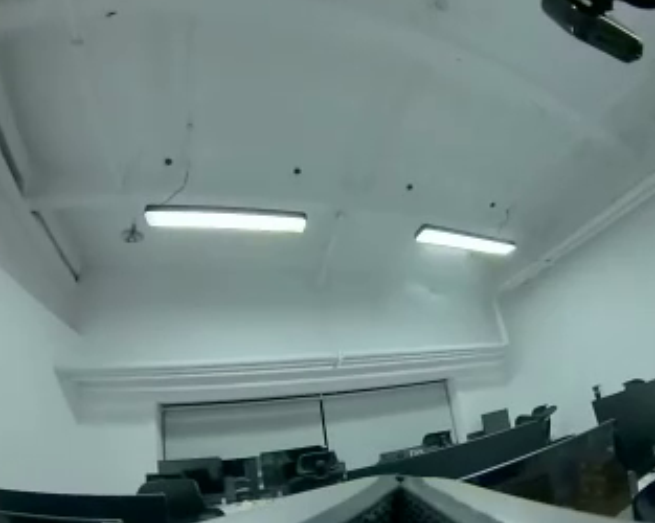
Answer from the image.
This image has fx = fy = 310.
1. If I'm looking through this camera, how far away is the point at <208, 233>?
340.4 cm
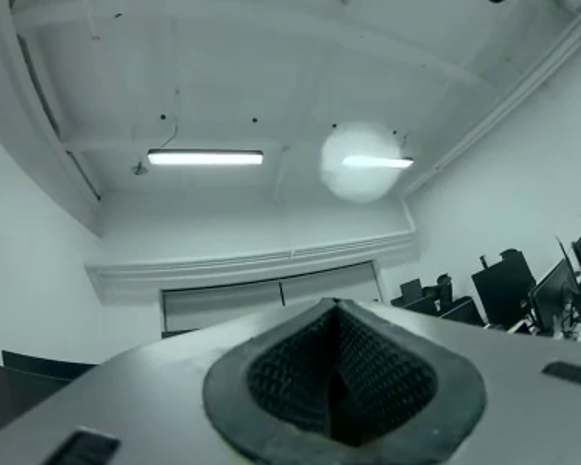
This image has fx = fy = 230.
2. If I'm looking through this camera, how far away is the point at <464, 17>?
143.6 cm
